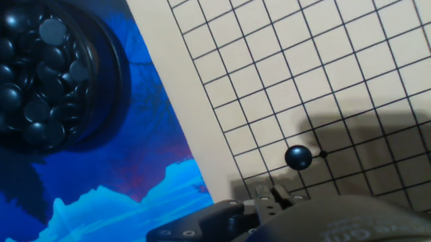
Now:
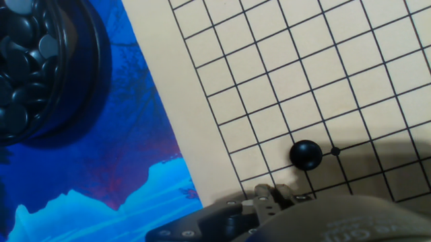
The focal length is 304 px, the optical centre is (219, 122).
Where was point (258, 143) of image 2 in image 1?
[258, 147]
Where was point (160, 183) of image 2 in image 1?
[176, 180]
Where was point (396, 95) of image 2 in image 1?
[375, 108]
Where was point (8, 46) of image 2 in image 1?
[43, 70]
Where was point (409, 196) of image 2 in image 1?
[385, 192]
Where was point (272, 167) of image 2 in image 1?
[270, 167]
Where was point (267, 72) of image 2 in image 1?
[264, 88]
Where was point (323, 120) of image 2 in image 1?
[313, 129]
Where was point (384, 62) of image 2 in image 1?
[365, 80]
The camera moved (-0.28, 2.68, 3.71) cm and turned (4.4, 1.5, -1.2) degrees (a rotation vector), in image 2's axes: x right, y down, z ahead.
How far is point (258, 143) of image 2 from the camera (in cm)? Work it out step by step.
Match in image 1: (258, 147)
Lens distortion: small
Corrected for the turn = (258, 147) rotated by (-4.4, -1.5, 1.2) degrees = (249, 171)
Shift in y = 171 − 143 = 28 px
Pixels from centre = 171 − 122 = 49 px
Depth = (focal length × move down − pixels from centre × move ahead) / shift = (304 × 2.68 − 49 × 3.71) / 28 = (814.72 − 181.79) / 28 = 632.93 / 28 = 22.6 cm
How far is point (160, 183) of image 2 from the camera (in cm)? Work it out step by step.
Match in image 1: (176, 180)
Lens distortion: small
Corrected for the turn = (176, 180) rotated by (-4.4, -1.5, 1.2) degrees = (166, 204)
Shift in y = 204 − 183 = 21 px
Pixels from centre = 204 − 122 = 82 px
Depth = (focal length × move down − pixels from centre × move ahead) / shift = (304 × 2.68 − 82 × 3.71) / 21 = (814.72 − 304.22) / 21 = 510.5 / 21 = 24.3 cm
